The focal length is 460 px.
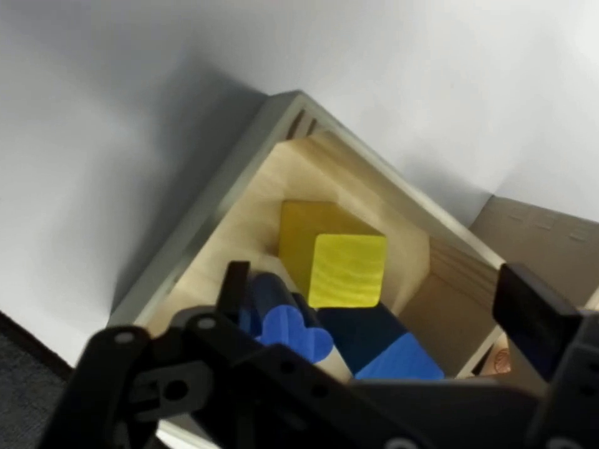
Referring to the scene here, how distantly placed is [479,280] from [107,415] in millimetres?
178

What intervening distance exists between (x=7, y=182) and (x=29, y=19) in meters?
0.067

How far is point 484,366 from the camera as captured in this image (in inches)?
8.01

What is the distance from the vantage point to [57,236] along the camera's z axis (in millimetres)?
201

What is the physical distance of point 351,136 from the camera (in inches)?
6.35

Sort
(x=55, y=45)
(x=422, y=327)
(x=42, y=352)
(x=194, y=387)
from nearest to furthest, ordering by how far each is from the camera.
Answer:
(x=194, y=387), (x=55, y=45), (x=42, y=352), (x=422, y=327)

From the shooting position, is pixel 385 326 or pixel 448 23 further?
pixel 448 23

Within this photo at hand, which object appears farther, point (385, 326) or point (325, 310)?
point (325, 310)

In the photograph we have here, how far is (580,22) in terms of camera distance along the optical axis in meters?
0.242

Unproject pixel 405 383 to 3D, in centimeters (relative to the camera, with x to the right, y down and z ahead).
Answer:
(2.2, 3.4, 9.8)

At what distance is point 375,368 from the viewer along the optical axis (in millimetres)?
190

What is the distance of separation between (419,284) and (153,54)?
179 mm

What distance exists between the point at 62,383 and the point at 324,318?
0.429 feet

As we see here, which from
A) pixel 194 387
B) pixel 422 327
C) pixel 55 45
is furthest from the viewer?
pixel 422 327

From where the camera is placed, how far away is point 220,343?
0.348 ft

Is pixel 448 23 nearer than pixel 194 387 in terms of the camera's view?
No

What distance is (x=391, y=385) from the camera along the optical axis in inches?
3.80

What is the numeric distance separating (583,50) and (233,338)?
0.246 m

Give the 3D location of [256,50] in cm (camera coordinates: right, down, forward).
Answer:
(-1.9, -7.7, 20.3)

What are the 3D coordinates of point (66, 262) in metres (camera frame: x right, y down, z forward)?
(-0.106, 0.017, 0.205)

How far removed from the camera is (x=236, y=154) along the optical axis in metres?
0.193

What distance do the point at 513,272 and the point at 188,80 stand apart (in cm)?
14.9

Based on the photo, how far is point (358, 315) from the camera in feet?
0.716
